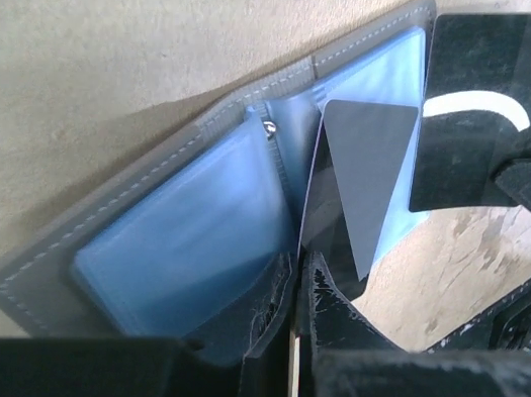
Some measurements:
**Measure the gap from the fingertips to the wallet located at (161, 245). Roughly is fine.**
0.05 m

